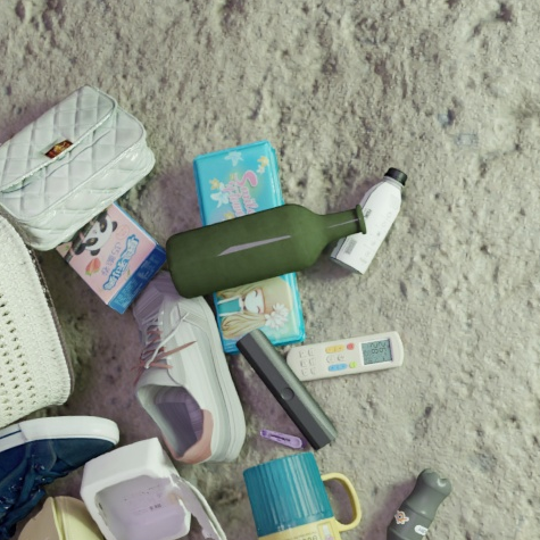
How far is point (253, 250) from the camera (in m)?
1.061
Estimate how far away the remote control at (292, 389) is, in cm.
112.5
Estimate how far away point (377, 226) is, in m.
1.096
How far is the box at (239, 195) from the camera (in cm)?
116.1
